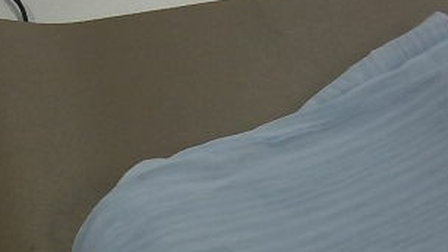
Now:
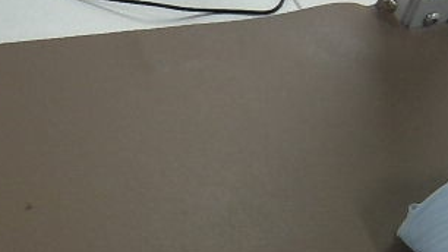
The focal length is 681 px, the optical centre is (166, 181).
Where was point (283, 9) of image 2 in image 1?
out of view
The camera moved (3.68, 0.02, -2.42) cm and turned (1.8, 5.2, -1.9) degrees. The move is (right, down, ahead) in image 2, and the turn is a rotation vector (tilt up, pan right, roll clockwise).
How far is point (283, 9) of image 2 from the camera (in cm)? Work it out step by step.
Match in image 1: out of view, so can't triangulate
Depth by eye ≈ 61.6 cm
